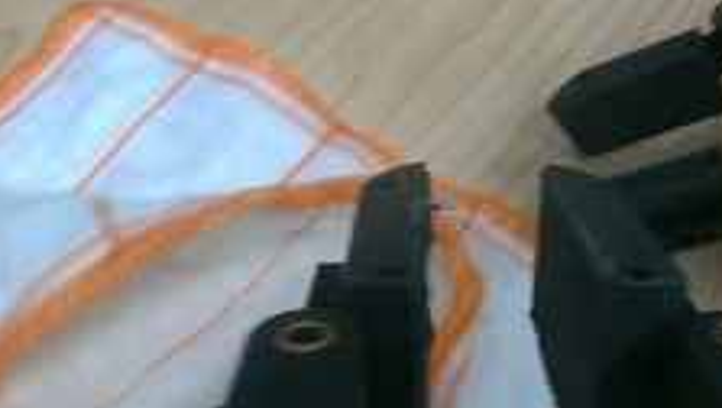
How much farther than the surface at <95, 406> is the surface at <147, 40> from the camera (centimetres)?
About 6.7 cm
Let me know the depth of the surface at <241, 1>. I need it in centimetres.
About 22.9 cm
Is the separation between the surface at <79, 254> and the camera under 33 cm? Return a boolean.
True
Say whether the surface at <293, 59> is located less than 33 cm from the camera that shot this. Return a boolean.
True
